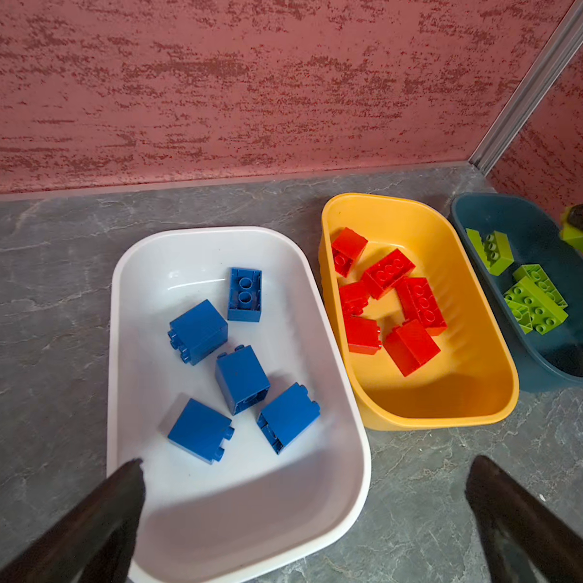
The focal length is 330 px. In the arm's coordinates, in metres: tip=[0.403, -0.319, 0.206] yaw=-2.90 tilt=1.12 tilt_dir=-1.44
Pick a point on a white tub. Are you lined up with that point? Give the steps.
White tub: at (233, 517)
Where the gripper would land if it went straight down: (248, 526)
Error right in the image ≈ -0.011 m
Error up in the image ≈ 0.005 m
Image right, in the arm's axes = (cos(yaw), sin(yaw)) = (cos(-2.90), sin(-2.90)) = (-0.971, -0.239)
Image up, in the arm's axes = (-sin(yaw), cos(yaw)) = (0.239, -0.971)
Move = error right × image right + error up × image up = -0.011 × (-0.971, -0.239) + 0.005 × (0.239, -0.971) = (0.012, -0.002) m
New position = tip + move = (0.403, -0.319) + (0.012, -0.002) = (0.415, -0.321) m
Distance to move = √(0.012² + (-0.002)²) = 0.012 m
Lined up (within 0.02 m)? 0.012 < 0.02, so yes
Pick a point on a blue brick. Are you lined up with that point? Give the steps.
Blue brick: at (292, 411)
Where the gripper would land if it went straight down: (248, 526)
Error right in the image ≈ 0.025 m
Error up in the image ≈ 0.069 m
Image right, in the arm's axes = (cos(yaw), sin(yaw)) = (cos(-2.90), sin(-2.90)) = (-0.971, -0.239)
Image up, in the arm's axes = (-sin(yaw), cos(yaw)) = (0.239, -0.971)
Move = error right × image right + error up × image up = 0.025 × (-0.971, -0.239) + 0.069 × (0.239, -0.971) = (-0.008, -0.073) m
New position = tip + move = (0.403, -0.319) + (-0.008, -0.073) = (0.395, -0.392) m
Distance to move = √((-0.008)² + (-0.073)²) = 0.073 m
Lined up (within 0.02 m)? 0.073 ≥ 0.02, so no
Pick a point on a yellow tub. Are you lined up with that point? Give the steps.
Yellow tub: at (460, 391)
Where the gripper would land if it went straight down: (248, 526)
Error right in the image ≈ 0.205 m
Error up in the image ≈ 0.106 m
Image right, in the arm's axes = (cos(yaw), sin(yaw)) = (cos(-2.90), sin(-2.90)) = (-0.971, -0.239)
Image up, in the arm's axes = (-sin(yaw), cos(yaw)) = (0.239, -0.971)
Move = error right × image right + error up × image up = 0.205 × (-0.971, -0.239) + 0.106 × (0.239, -0.971) = (-0.174, -0.152) m
New position = tip + move = (0.403, -0.319) + (-0.174, -0.152) = (0.229, -0.471) m
Distance to move = √((-0.174)² + (-0.152)²) = 0.231 m
Lined up (within 0.02 m)? 0.231 ≥ 0.02, so no
